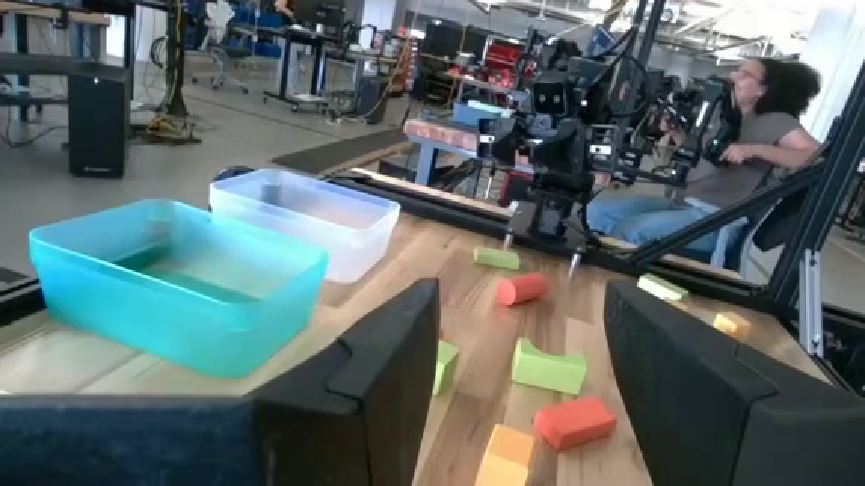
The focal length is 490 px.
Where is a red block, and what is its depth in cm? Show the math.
Location: (571, 423)
Opposite edges: (570, 402), (580, 442)
Size in pixels = sqrt((580 - 570)^2 + (442 - 402)^2) = 41 px
True size ≈ 3.0 cm
Distance from the camera = focal length * true size / size in pixels = 490 * 3.0 / 41 = 35.9 cm
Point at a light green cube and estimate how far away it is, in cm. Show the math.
Location: (548, 372)
Opposite edges: (514, 359), (584, 376)
Size in pixels = sqrt((584 - 514)^2 + (376 - 359)^2) = 72 px
True size ≈ 6.3 cm
Distance from the camera = focal length * true size / size in pixels = 490 * 6.3 / 72 = 42.9 cm
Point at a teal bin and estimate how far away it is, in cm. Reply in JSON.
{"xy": [219, 281], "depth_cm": 46.3}
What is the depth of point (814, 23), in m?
3.94
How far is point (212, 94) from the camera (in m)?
4.81
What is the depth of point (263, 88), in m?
5.02
